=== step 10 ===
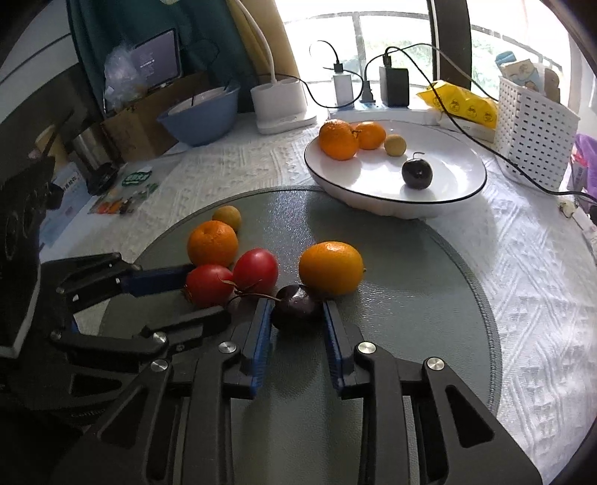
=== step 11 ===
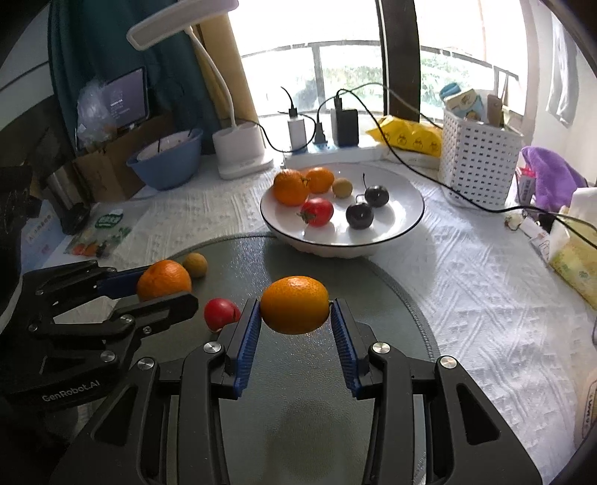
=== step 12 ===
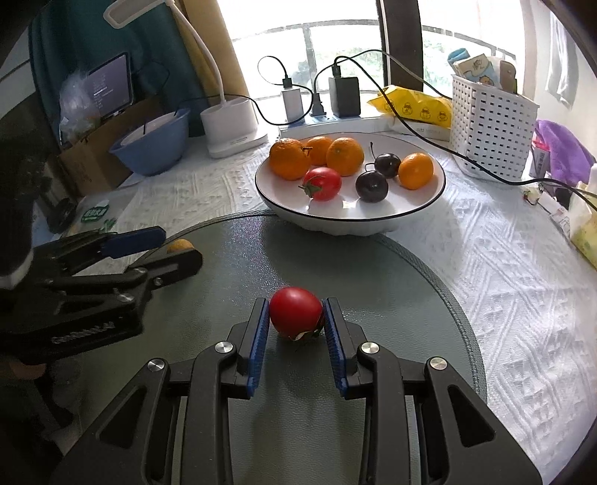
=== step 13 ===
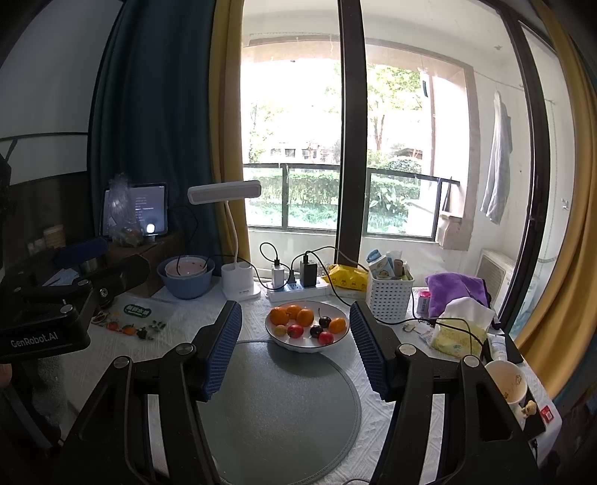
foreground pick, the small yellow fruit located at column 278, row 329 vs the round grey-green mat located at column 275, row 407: the round grey-green mat
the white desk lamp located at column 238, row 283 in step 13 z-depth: 61.9 centimeters
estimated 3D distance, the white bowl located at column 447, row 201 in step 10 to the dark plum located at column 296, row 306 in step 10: 11.6 centimeters
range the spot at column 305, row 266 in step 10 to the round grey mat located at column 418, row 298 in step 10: 7.2 centimeters
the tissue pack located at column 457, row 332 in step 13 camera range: 35.5 centimeters
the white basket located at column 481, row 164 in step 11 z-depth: 19.4 centimeters
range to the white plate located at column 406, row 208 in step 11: 22.9 centimeters
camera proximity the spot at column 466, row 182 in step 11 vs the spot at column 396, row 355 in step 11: the spot at column 396, row 355 in step 11
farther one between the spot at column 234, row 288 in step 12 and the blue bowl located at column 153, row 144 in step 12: the blue bowl located at column 153, row 144 in step 12
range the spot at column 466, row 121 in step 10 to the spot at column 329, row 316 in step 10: 35.0 centimeters
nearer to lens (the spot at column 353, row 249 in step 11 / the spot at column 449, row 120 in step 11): the spot at column 353, row 249 in step 11
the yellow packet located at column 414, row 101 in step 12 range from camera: 26.1 centimeters
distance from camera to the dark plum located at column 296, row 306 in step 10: 11.0 centimeters
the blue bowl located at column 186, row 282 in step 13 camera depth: 52.4 centimeters
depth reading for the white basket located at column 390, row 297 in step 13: 47.2 centimeters
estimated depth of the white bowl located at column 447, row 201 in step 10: 12.4 centimeters
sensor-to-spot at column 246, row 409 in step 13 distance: 27.5 centimeters
